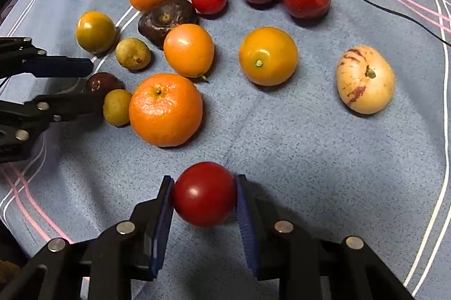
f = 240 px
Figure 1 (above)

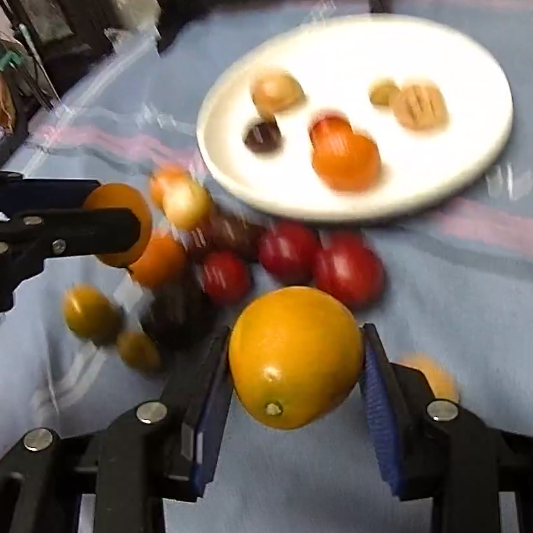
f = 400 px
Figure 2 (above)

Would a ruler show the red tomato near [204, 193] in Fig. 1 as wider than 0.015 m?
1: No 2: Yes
2
